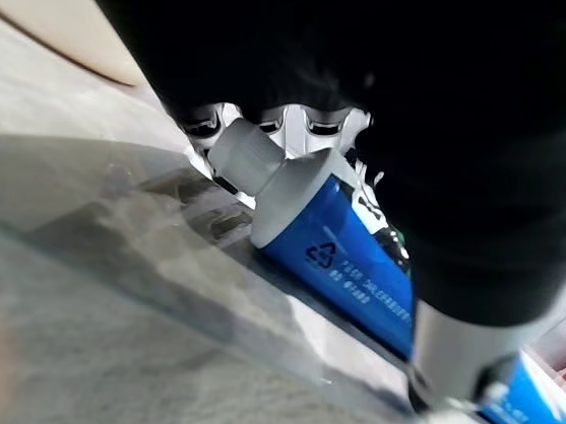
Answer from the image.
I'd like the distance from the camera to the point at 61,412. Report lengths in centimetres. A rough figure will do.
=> 7 centimetres
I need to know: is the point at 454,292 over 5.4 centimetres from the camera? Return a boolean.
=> true
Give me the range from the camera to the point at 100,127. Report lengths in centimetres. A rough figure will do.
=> 17 centimetres
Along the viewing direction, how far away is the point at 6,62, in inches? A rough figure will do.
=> 6 inches
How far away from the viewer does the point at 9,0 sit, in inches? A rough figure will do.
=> 7 inches
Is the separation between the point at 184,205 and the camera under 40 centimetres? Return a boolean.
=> true
